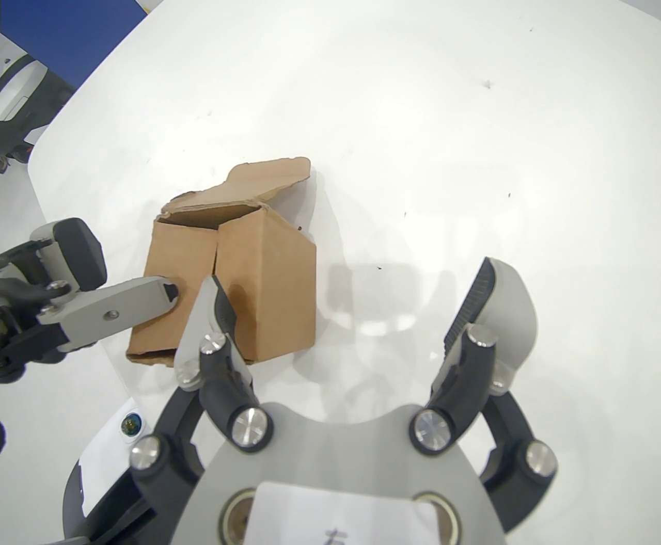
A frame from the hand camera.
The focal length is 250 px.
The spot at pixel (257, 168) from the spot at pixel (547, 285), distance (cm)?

Best guess: 23.0 cm.

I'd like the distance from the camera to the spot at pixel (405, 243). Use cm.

Around 19.0 cm.

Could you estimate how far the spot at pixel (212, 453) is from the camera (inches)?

Maybe 7.1 in.

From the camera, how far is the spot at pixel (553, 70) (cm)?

Approximately 19.9 cm.

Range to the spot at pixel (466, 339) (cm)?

Somewhere near 7.4 cm.

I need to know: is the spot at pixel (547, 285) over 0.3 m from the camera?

no

